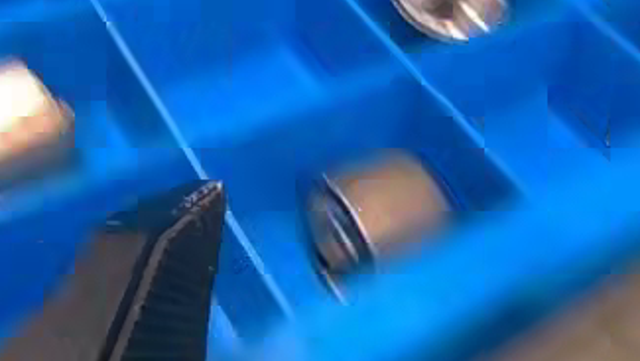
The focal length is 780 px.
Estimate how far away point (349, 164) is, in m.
0.19
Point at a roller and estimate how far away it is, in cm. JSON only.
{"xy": [379, 204], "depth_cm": 17.1}
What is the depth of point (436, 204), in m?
0.17
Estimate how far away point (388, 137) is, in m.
0.19
